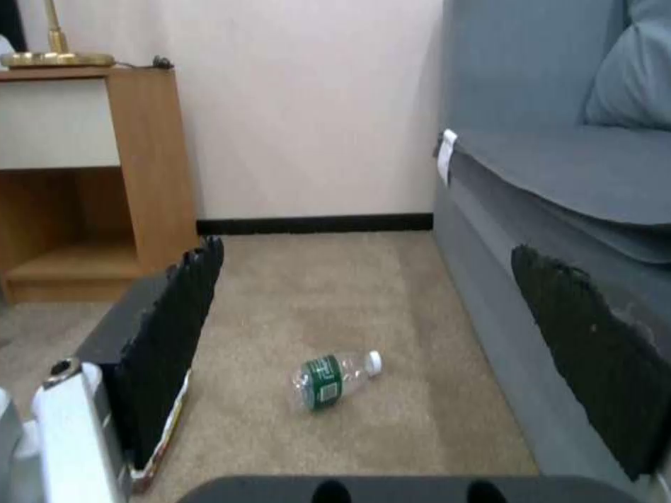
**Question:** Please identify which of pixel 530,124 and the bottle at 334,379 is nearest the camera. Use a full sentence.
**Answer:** Of pixel 530,124 and the bottle at 334,379, the one in front from the camera's view is the bottle at 334,379.

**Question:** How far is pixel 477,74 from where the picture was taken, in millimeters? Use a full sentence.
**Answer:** Looking through the camera, pixel 477,74 is about 953 mm away.

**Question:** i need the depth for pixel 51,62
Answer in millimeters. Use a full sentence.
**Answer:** Pixel 51,62 sits 803 mm from the camera.

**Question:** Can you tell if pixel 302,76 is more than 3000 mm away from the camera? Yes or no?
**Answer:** no

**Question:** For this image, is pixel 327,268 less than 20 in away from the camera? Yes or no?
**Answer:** no

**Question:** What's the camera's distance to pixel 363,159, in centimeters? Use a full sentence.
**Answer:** The z-distance from the camera to pixel 363,159 is 120.1 cm.

